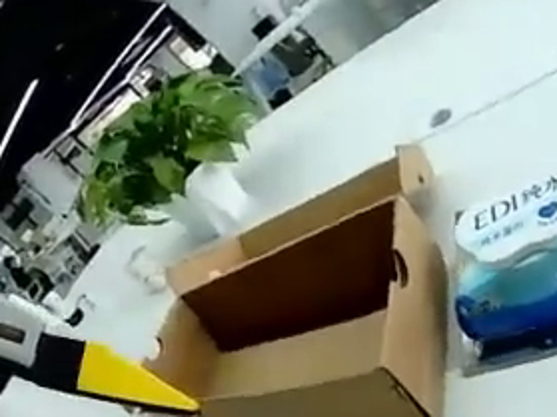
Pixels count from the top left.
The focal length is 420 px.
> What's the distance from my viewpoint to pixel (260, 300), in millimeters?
427 mm.
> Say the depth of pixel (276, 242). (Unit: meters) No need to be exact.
0.57 m.
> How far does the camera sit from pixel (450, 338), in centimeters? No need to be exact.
29 cm.
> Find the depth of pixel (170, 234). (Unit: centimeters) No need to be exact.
109 cm.
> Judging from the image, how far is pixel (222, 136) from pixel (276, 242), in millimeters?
291 mm.
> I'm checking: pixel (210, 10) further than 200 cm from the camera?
Yes.
